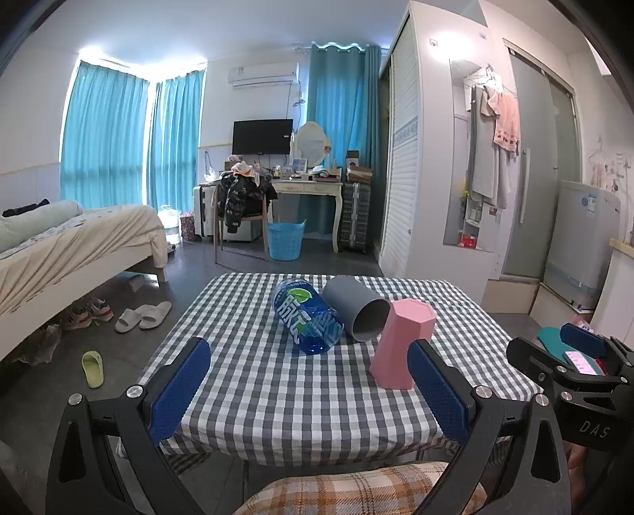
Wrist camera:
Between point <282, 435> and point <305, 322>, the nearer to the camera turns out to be point <282, 435>.
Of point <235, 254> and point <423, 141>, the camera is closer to point <423, 141>.
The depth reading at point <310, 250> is 249 cm.
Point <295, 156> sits 251 cm from the camera.
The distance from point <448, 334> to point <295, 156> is 260 cm.
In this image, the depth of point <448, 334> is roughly 35 cm.
